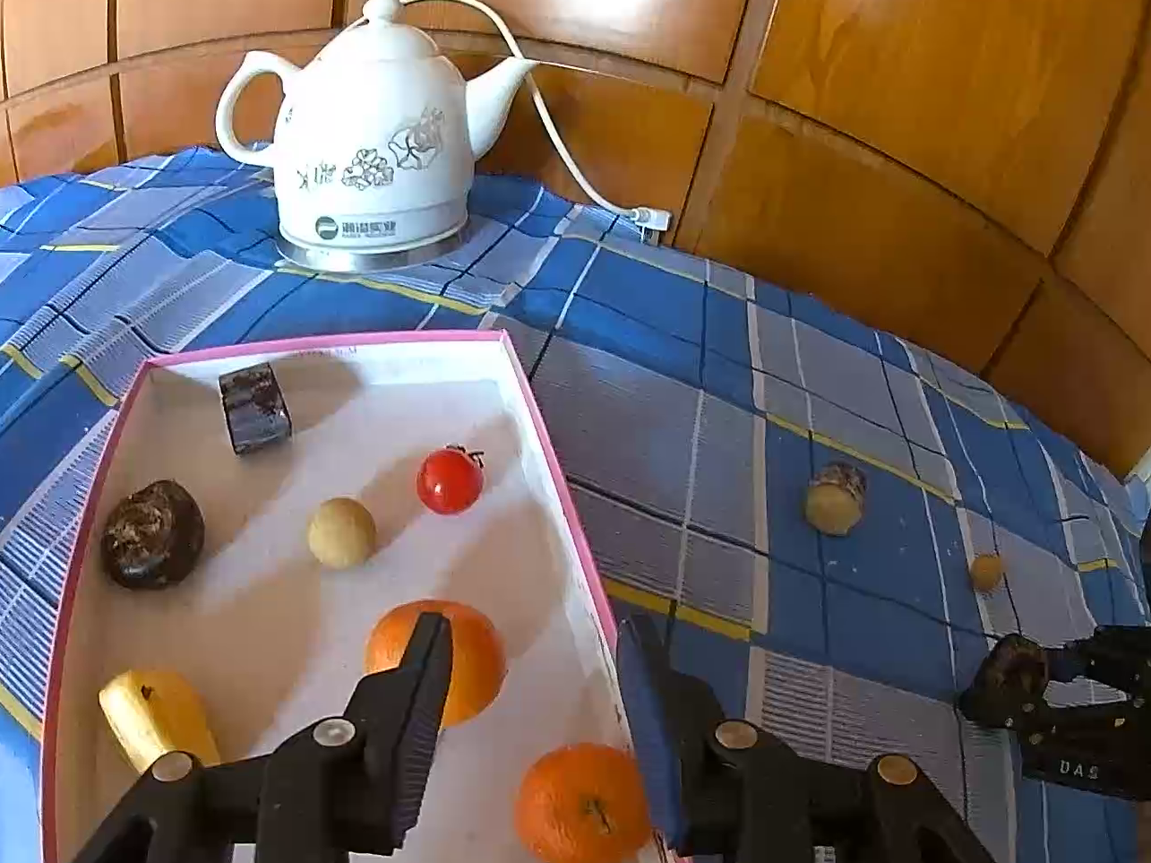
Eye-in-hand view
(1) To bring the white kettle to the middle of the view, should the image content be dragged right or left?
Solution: right
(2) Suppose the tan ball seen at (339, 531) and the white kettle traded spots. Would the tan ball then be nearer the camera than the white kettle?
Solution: no
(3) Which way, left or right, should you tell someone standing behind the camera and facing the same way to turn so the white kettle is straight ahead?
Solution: left
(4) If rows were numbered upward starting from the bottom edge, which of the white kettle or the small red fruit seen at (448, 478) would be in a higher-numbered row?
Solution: the white kettle
